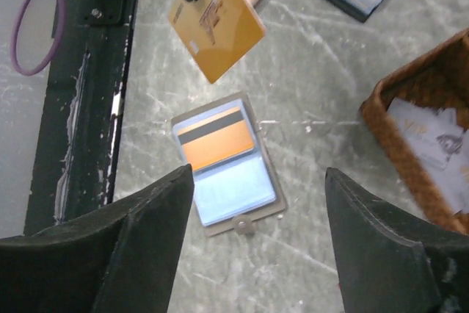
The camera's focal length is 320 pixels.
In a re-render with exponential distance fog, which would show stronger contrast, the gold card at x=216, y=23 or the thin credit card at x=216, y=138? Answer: the gold card
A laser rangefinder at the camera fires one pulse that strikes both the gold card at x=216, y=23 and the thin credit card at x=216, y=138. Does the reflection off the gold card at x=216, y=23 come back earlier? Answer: yes
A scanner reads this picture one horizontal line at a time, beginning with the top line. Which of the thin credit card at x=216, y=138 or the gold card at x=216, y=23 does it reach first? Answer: the gold card
